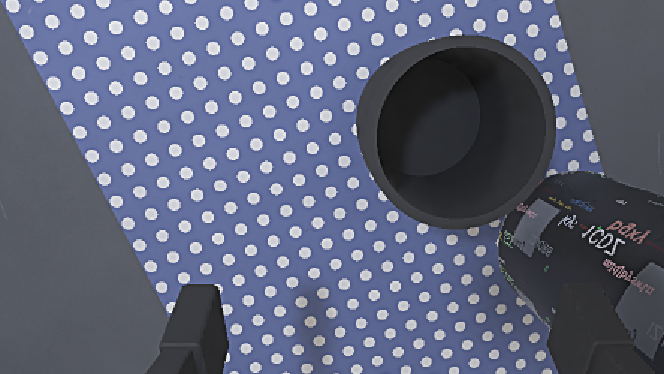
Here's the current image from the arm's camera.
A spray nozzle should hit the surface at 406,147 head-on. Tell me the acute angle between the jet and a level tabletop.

90 deg

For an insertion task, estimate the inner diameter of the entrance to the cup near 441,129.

5.3cm

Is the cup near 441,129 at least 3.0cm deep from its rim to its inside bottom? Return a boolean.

true

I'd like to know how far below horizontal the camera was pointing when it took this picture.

76 deg

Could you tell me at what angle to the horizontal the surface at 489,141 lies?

84 deg

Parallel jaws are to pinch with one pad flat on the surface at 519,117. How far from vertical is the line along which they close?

88 deg

